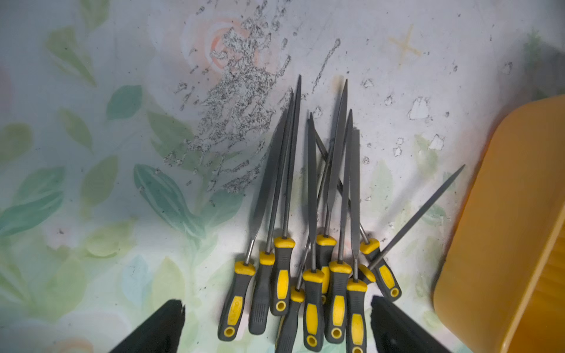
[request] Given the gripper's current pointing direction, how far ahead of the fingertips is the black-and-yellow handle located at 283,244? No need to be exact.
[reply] Around 2 in to go.
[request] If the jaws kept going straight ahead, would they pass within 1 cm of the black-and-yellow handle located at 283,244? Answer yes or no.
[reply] No.
